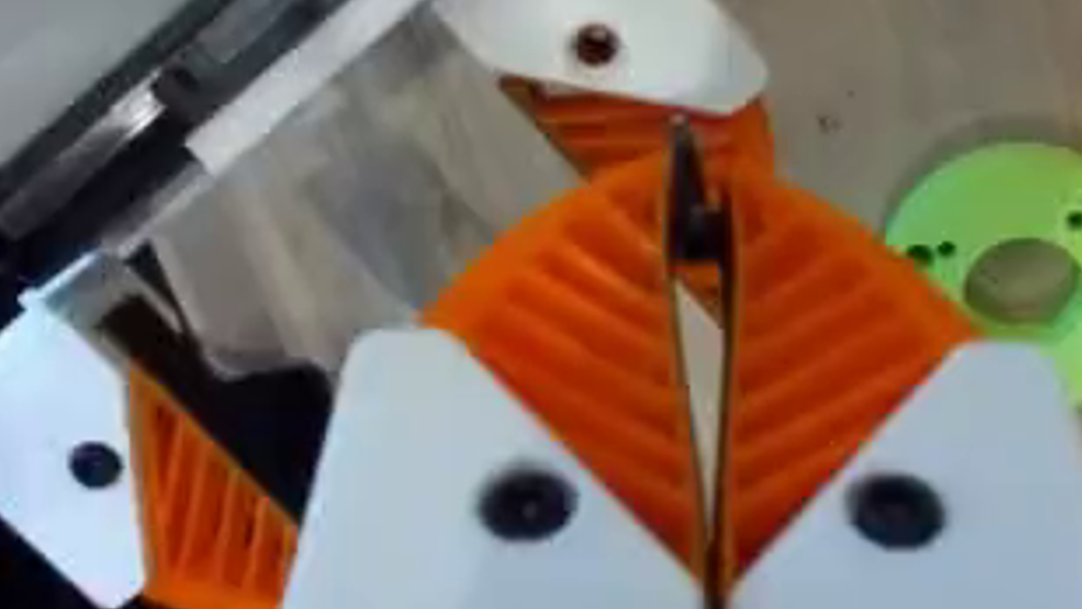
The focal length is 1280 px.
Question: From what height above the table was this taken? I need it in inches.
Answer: 15.8 inches.

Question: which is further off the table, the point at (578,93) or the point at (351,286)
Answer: The point at (578,93).

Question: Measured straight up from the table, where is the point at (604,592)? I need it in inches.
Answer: 12.4 inches.

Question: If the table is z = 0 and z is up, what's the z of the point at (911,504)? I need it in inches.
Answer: 11.8 inches.

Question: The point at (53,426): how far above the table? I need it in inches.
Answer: 7.6 inches.

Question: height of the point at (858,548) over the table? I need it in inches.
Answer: 12.1 inches.

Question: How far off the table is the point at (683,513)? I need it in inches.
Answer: 11.6 inches.

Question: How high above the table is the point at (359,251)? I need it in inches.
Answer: 0.0 inches.

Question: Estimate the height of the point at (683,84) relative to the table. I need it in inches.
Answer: 6.8 inches.

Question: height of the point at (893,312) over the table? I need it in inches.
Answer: 10.4 inches.

